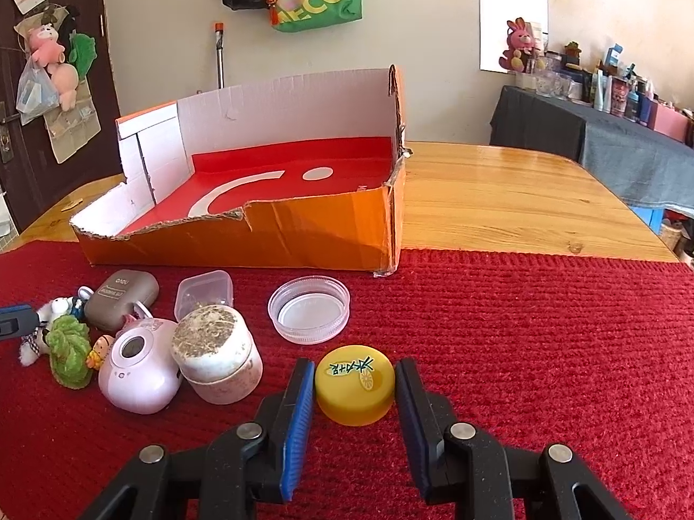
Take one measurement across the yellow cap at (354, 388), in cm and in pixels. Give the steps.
Real size ≈ 3.0 cm
Endpoints: (354, 344), (354, 426)
Apparent size = 426 - 344 = 82 px
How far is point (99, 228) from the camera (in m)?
0.24
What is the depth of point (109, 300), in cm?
16.4
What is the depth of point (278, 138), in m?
0.35
